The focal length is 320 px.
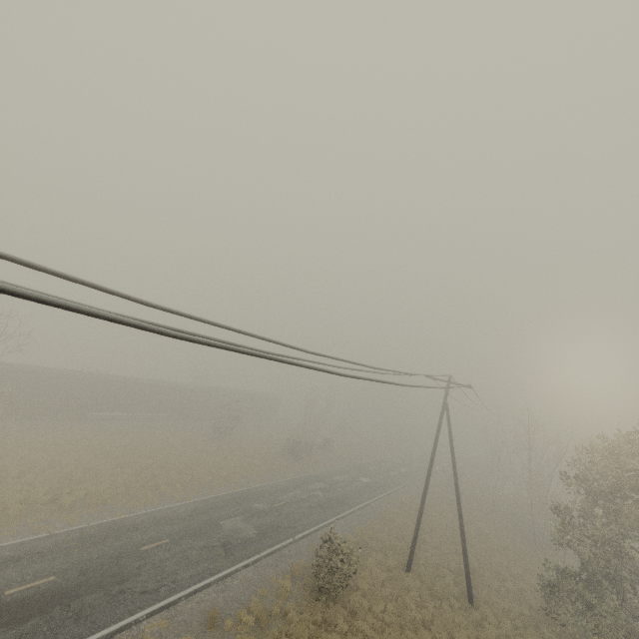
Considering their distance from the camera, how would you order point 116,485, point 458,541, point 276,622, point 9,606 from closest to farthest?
point 9,606 → point 276,622 → point 116,485 → point 458,541

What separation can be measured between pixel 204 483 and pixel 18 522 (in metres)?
11.8

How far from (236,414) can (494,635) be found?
3020 centimetres

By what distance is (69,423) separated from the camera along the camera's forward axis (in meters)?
32.8

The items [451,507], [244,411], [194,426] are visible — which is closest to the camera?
[451,507]

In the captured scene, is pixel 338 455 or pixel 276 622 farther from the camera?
pixel 338 455

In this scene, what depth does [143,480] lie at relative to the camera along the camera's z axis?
936 inches

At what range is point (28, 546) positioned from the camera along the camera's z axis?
14414 millimetres

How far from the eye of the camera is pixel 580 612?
16.3 metres

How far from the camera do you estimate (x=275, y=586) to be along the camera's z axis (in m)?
15.7

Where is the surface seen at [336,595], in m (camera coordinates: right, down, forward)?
(0.82, 12.97, 15.02)

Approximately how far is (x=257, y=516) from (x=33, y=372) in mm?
25439

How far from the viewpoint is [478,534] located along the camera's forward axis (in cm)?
2809

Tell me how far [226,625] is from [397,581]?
32.2ft

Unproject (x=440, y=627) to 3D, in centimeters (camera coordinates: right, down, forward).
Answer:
(563, 1430, 1483)

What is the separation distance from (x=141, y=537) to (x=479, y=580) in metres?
20.3

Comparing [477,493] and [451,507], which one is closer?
[451,507]

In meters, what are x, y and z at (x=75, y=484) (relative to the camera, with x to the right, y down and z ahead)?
(-16.28, 11.02, 21.31)

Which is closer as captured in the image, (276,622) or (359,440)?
(276,622)
